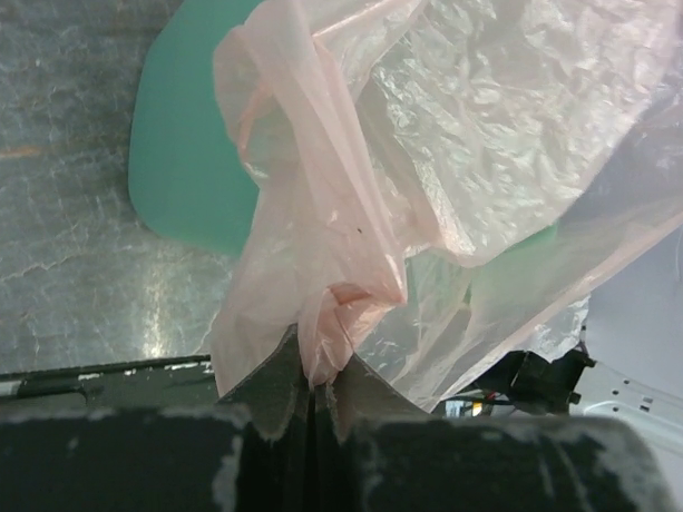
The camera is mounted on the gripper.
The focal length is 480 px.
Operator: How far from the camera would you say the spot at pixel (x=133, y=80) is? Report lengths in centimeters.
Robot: 38 centimeters.
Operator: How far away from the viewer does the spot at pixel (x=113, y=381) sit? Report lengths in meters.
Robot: 0.39 meters.
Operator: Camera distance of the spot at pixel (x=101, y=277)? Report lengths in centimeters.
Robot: 38 centimeters.
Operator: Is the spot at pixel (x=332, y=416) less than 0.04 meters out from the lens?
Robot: No.
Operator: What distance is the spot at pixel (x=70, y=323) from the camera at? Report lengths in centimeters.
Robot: 37 centimeters.
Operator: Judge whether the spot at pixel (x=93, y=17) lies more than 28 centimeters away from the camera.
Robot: Yes.
